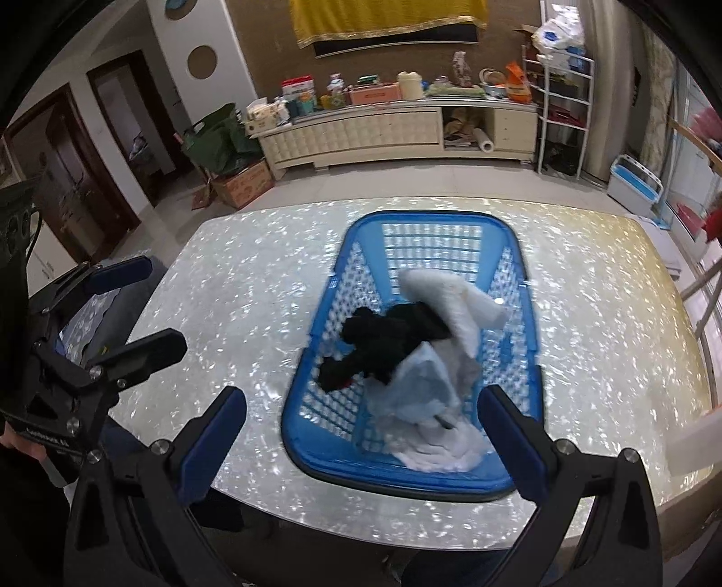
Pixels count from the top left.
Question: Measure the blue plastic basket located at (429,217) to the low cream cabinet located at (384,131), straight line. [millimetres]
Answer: 1425

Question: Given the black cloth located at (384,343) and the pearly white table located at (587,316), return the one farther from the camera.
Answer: pearly white table

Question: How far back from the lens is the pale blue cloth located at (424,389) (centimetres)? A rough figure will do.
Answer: 22

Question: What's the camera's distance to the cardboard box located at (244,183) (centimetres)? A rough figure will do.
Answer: 152

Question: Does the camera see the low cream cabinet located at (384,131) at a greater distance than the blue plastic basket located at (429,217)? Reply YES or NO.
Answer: YES

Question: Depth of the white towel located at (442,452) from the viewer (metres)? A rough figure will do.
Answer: 0.22

